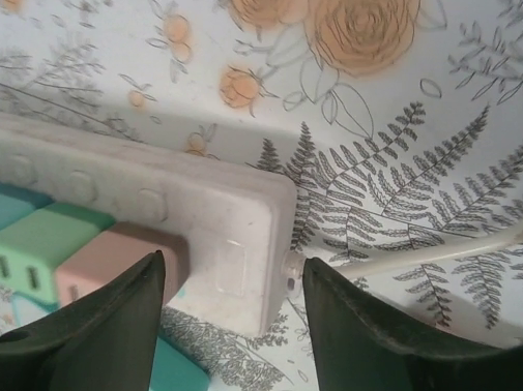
If you push the teal plug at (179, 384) toward the centre of the photo, on which side of it are you, left or right? Answer: left
If the camera may only move in a straight line, which of the teal plug or the power strip is the longer trip to bump? Answer: the teal plug
When painting this scene from back to front, would the teal plug be painted after the power strip? Answer: no
If I flick the teal plug sideways toward whichever left-or-right border of the image is farthest, does it go right or left? Answer: right
